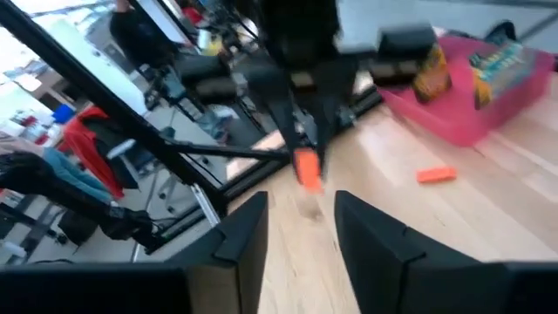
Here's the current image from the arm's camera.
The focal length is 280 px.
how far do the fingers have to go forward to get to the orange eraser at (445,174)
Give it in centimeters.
32.5 cm.
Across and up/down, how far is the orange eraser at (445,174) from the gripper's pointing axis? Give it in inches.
The in-plane displacement from the gripper axis to the orange eraser at (445,174) amounts to 10.3 in to the right and 5.3 in down.
